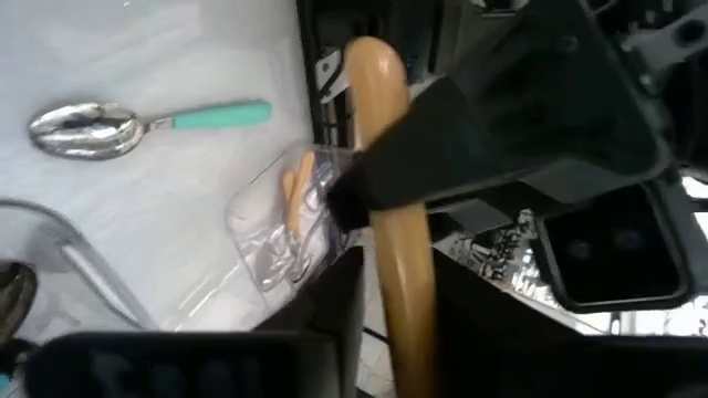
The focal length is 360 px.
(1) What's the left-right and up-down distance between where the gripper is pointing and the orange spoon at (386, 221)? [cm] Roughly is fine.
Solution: Correction is 0 cm left and 2 cm up.
